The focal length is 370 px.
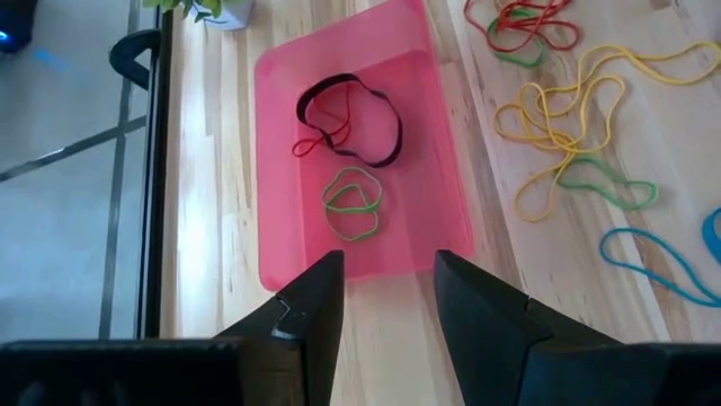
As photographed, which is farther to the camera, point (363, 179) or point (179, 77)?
point (179, 77)

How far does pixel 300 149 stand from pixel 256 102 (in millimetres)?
74

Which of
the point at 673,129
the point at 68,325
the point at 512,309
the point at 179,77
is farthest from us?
the point at 68,325

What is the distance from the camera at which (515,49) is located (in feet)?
1.17

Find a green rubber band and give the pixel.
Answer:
[352, 203]

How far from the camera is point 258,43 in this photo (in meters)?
0.50

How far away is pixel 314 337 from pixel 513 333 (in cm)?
3.5

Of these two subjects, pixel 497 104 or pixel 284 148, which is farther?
pixel 284 148

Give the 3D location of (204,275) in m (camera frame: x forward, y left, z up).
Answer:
(0.434, 0.189, -0.083)

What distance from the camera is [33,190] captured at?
7.574 ft

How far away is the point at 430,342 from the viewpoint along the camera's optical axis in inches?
12.62

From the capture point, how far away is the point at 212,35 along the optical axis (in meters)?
0.55

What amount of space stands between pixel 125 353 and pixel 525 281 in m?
0.32

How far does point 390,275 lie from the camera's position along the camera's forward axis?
1.146ft

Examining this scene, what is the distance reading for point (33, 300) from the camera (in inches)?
79.85

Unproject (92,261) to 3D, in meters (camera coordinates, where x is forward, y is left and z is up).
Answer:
(1.928, 1.442, -0.291)

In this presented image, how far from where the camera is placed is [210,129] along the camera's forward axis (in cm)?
49.5

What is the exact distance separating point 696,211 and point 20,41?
13.320ft
